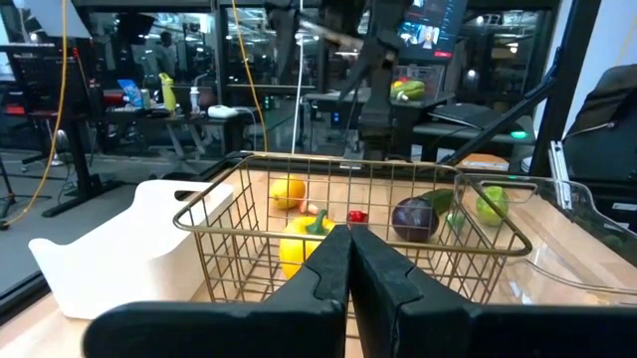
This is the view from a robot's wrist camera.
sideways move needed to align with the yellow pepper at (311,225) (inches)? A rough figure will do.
Left 1 inch
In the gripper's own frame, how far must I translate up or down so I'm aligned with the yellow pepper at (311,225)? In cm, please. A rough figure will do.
Down 11 centimeters
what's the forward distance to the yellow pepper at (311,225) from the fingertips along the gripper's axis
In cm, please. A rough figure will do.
Roughly 22 centimeters
